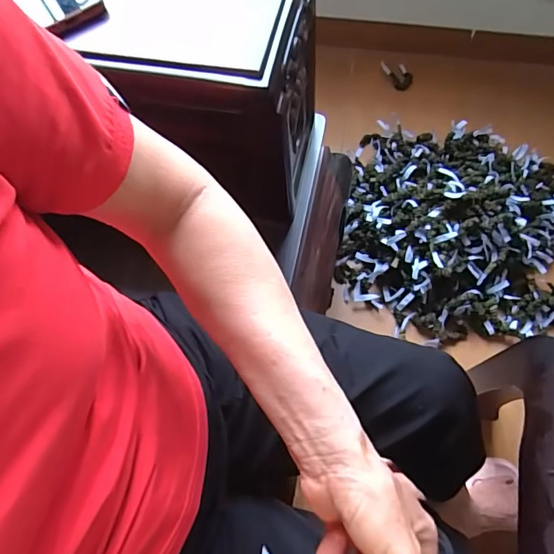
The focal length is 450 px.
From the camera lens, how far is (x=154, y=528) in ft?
1.082

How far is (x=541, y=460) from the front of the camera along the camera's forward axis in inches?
20.75

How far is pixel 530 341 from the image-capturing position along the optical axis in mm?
595

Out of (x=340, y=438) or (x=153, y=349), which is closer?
(x=340, y=438)

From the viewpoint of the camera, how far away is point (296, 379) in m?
0.293

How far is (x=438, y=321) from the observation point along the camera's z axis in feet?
3.084

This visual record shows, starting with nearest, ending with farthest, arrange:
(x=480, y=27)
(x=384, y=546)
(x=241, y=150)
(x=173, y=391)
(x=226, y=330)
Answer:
1. (x=384, y=546)
2. (x=226, y=330)
3. (x=173, y=391)
4. (x=241, y=150)
5. (x=480, y=27)

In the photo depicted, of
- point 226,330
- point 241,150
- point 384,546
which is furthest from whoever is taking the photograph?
point 241,150

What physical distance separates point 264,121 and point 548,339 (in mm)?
448

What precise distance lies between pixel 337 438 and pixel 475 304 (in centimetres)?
73.6

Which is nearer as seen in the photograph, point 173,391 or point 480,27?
point 173,391

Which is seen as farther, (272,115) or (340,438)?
(272,115)

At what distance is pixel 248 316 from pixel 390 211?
0.731 meters

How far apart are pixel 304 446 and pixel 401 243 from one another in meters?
0.687

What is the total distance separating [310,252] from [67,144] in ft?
1.733

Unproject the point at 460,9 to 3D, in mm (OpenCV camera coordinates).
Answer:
(466, -674, 1067)

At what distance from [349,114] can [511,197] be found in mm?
614

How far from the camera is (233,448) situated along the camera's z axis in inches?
17.60

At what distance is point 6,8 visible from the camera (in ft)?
0.612

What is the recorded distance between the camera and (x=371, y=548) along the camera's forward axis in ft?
0.872

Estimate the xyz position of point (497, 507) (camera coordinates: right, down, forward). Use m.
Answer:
(0.357, 0.371, 0.730)

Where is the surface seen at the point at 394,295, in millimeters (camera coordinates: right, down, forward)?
(257, 39, 963)

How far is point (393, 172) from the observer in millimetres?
1027
